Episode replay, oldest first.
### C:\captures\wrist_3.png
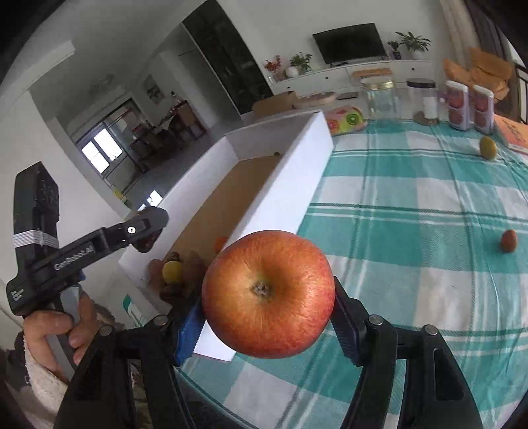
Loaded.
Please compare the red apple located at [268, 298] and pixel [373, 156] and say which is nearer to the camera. red apple located at [268, 298]
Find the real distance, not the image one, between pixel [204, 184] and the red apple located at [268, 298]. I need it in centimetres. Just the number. 48.5
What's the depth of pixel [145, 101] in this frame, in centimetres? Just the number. 365.5
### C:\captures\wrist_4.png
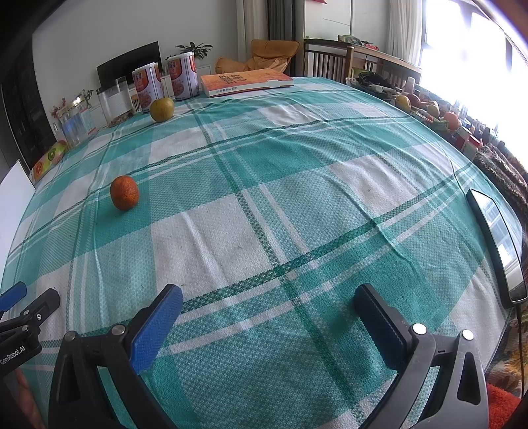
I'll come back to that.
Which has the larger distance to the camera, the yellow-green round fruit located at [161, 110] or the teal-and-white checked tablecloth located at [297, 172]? yellow-green round fruit
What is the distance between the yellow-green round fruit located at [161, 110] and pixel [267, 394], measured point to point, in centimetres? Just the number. 39.7
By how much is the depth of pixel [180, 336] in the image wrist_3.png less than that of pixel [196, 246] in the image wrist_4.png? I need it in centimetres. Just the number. 6.9
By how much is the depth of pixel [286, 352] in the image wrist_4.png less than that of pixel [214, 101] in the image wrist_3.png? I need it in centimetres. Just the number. 370.4
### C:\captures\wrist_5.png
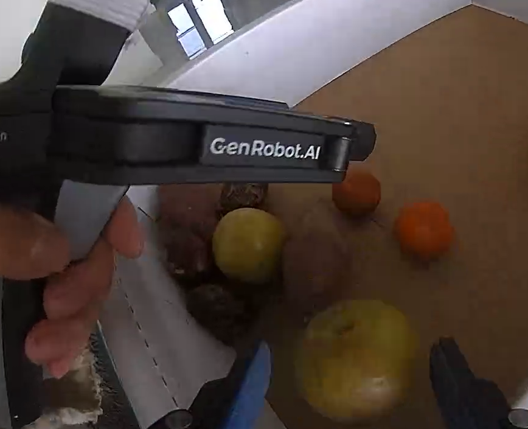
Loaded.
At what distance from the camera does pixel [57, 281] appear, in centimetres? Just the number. 10.4
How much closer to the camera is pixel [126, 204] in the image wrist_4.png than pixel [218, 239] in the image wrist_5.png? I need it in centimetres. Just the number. 6.9
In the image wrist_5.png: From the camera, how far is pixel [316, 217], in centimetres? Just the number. 24.4
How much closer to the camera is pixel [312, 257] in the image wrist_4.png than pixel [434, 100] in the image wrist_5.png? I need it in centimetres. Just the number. 14.0
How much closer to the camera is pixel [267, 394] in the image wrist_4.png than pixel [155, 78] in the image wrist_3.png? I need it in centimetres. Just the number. 300.2
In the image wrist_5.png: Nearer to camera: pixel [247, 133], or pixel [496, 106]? pixel [247, 133]
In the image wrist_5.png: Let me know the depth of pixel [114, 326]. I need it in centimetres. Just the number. 14.5
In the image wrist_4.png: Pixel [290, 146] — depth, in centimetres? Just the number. 21.4
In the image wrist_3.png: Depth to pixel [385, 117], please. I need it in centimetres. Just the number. 40.6
